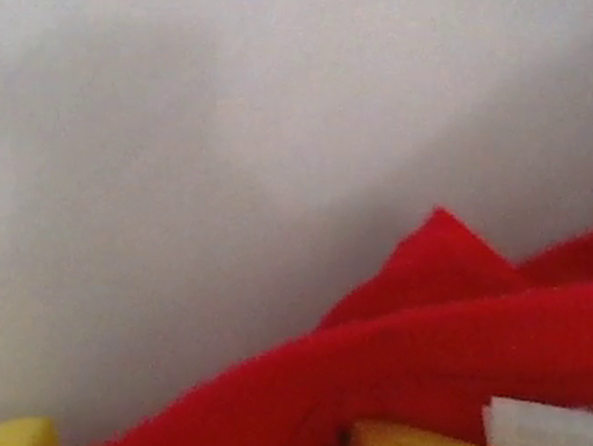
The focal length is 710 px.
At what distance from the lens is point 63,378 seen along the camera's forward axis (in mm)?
92

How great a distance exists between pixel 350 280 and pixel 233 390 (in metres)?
0.028

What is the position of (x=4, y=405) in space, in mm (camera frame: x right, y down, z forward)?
(-39, 24, 91)

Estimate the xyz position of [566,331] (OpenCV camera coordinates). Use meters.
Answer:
(0.028, 0.011, 0.079)

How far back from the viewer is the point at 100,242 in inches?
3.58

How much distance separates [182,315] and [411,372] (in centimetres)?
3.1

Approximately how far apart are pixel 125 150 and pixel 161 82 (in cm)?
1.0

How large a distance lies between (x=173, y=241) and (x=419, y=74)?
1.59 inches

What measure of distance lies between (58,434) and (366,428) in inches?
1.61

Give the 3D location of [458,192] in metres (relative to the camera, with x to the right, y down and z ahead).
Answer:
(0.022, -0.004, 0.103)

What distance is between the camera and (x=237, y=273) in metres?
0.096

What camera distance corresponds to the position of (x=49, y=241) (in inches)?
3.51

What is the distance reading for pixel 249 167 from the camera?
0.310 feet

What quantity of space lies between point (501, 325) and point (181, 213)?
0.135 ft

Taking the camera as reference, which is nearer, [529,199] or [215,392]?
[215,392]

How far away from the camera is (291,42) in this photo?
0.307 ft

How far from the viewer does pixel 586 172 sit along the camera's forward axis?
0.355 ft

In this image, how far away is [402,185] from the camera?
10.1cm

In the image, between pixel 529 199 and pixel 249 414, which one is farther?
pixel 529 199

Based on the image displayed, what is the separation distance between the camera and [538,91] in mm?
104
